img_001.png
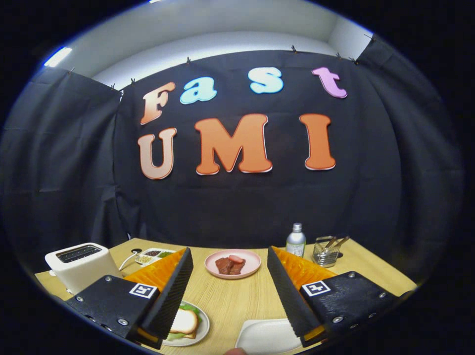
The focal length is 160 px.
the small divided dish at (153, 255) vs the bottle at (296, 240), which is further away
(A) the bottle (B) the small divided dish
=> B
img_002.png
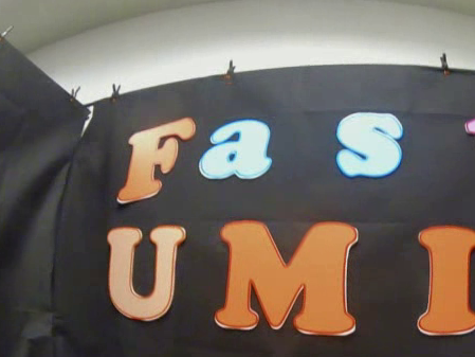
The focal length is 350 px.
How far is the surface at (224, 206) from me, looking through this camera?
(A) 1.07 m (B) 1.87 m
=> A
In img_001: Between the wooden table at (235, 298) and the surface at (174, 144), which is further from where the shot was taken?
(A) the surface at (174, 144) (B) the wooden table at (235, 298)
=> A
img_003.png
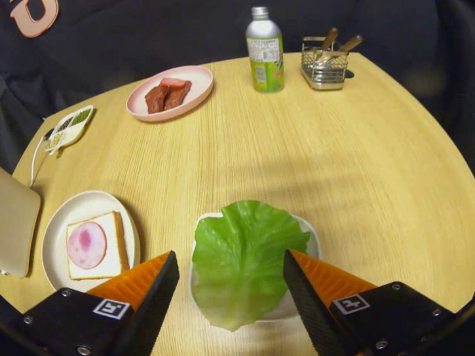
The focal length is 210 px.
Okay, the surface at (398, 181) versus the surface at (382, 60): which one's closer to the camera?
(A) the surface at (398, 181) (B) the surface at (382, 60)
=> A
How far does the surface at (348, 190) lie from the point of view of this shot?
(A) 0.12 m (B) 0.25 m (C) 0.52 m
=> B
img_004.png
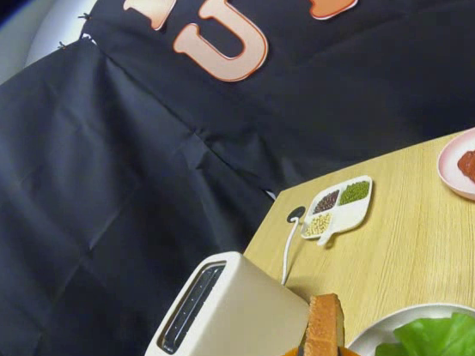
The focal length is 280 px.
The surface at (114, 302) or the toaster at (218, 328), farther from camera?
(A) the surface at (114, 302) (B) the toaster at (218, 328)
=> A
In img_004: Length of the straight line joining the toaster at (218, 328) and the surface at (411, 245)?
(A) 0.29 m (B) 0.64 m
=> A
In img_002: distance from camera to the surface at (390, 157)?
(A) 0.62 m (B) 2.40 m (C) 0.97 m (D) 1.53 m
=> C
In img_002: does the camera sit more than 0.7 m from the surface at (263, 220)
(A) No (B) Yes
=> B
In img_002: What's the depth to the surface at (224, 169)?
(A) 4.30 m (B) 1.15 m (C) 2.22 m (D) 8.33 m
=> B
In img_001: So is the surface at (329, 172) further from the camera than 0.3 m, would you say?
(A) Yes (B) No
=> A
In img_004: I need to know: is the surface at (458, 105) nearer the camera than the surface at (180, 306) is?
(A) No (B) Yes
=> A
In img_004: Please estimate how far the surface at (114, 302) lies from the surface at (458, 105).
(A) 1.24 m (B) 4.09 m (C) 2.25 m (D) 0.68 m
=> A
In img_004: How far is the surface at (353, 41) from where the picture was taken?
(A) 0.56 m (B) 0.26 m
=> A
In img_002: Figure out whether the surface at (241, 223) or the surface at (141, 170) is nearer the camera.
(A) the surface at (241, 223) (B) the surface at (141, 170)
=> A
